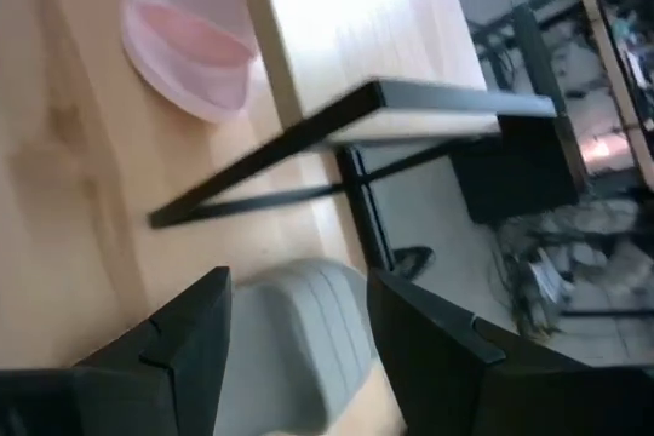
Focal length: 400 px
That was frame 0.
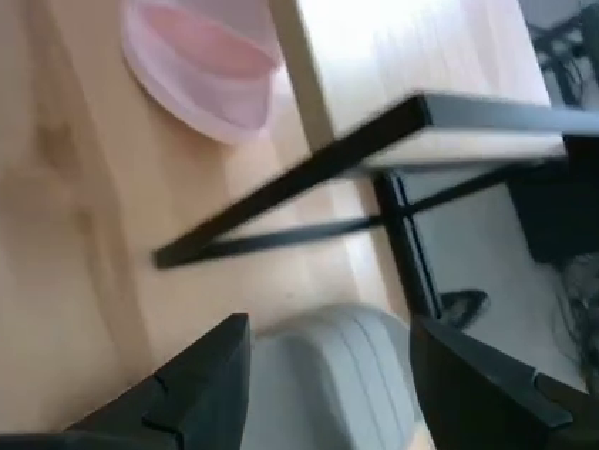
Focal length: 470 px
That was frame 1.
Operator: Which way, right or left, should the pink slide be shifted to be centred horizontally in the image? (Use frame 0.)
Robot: Right.
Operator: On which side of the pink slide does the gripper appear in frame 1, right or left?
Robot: Right.
